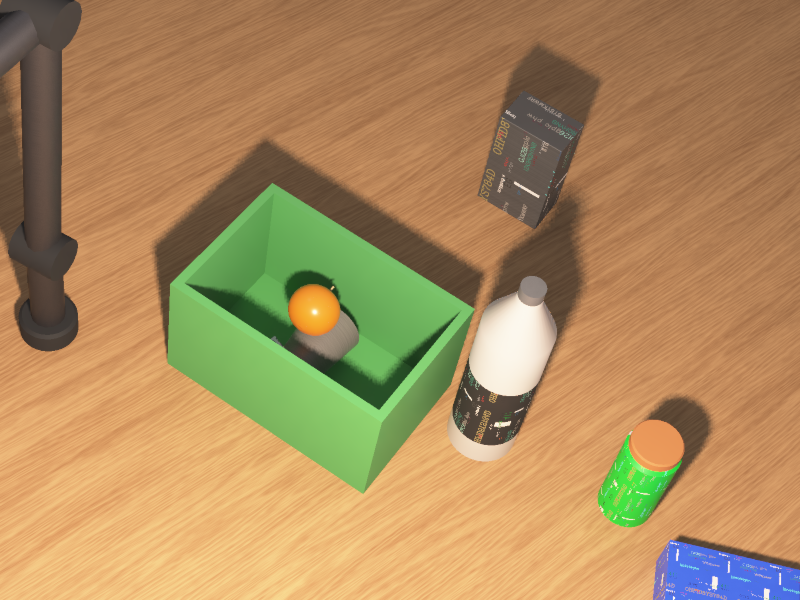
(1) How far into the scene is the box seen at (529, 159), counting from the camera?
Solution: Close to 2.03 m.
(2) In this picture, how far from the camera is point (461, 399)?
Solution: Around 1.83 m.
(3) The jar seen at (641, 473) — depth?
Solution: I'd estimate 1.76 m.
